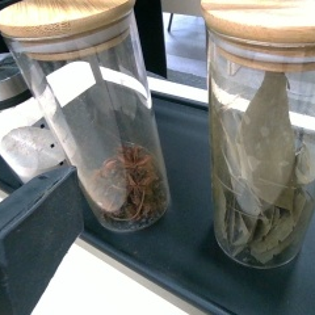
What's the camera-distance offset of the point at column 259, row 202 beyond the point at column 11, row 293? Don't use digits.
Eight centimetres.
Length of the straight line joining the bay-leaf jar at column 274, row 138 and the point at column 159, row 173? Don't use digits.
Eleven centimetres.
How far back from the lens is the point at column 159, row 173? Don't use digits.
Twenty-one centimetres.
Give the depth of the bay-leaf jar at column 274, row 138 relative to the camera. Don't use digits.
Eleven centimetres.
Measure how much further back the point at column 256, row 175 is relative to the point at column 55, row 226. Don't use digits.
Five centimetres.
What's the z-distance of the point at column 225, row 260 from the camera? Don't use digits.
Twenty centimetres.
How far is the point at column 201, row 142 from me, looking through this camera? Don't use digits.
Twenty-nine centimetres.
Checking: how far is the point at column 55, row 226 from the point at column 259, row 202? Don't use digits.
Ten centimetres.
